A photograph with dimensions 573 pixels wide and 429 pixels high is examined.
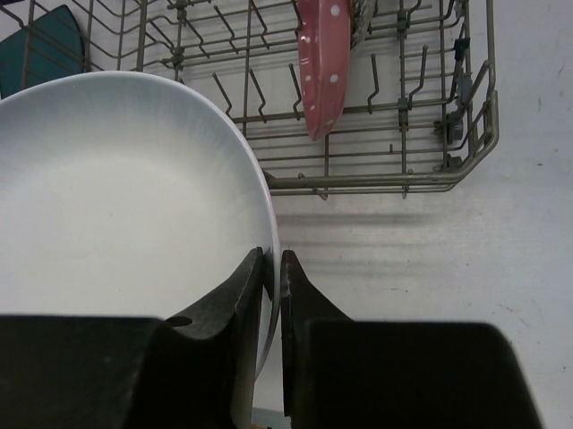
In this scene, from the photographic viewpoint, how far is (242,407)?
0.088m

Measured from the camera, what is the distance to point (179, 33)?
0.503 meters

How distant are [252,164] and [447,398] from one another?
0.162 m

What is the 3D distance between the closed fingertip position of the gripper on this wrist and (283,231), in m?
0.304

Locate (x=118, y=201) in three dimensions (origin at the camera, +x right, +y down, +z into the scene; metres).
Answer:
(-0.106, -0.012, 0.220)

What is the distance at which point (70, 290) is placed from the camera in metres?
0.225

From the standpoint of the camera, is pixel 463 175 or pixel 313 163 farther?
pixel 313 163

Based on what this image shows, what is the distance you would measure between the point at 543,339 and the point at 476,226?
5.17 inches

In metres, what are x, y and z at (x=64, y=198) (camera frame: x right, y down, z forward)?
(-0.146, -0.014, 0.228)

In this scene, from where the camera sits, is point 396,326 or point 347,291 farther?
point 347,291

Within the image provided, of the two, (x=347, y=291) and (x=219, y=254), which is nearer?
(x=219, y=254)

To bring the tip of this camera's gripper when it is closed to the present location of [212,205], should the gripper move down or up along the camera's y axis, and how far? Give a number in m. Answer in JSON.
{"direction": "up", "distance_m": 0.025}

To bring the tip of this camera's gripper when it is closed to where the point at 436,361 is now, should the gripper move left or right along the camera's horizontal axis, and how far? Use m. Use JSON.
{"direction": "right", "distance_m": 0.021}

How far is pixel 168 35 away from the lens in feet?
1.706

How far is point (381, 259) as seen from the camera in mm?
415

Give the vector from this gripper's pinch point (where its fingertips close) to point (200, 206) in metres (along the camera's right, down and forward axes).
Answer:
(-0.045, -0.025, 0.059)

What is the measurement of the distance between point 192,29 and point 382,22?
0.265 meters

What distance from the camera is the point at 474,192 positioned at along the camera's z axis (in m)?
0.396

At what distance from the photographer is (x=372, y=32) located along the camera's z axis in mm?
431

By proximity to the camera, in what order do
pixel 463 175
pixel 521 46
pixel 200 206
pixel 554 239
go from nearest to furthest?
1. pixel 200 206
2. pixel 463 175
3. pixel 554 239
4. pixel 521 46

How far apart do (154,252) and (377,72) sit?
34.4cm

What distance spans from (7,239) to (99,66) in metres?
0.456

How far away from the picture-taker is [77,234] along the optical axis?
8.90 inches

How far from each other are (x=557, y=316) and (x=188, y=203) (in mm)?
386

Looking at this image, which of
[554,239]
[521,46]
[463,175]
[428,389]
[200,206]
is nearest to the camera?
[428,389]

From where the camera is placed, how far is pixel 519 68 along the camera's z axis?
400 millimetres

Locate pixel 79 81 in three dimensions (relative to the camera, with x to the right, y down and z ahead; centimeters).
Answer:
(-12.2, -8.1, 20.3)
